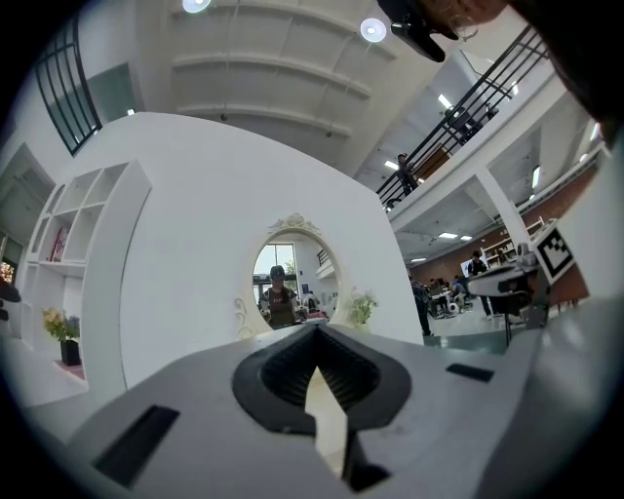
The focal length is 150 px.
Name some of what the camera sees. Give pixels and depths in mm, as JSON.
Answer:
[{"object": "white wall panel", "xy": [185, 252], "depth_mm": 585}]

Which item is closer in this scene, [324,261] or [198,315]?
[198,315]

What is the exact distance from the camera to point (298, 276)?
75.8 centimetres

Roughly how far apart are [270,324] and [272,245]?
0.397 m

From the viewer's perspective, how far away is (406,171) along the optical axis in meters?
2.955

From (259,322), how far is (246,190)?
29.79 inches

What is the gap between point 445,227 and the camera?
3.889 meters

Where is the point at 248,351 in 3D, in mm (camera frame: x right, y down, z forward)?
(-36, 56, 67)

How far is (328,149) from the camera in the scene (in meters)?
4.733

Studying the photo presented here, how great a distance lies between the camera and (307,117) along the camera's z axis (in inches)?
144.54

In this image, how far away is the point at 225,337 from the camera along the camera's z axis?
511 mm

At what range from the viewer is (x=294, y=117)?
3.532 metres

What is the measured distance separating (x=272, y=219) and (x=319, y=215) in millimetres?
308

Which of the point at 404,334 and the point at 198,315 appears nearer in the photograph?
the point at 198,315

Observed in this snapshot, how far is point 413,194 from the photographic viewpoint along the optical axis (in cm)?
266.2

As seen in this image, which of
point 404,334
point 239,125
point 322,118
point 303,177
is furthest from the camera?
point 322,118

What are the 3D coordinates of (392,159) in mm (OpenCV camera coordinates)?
(2821, -3262, 4382)

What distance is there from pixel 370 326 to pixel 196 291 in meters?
0.894
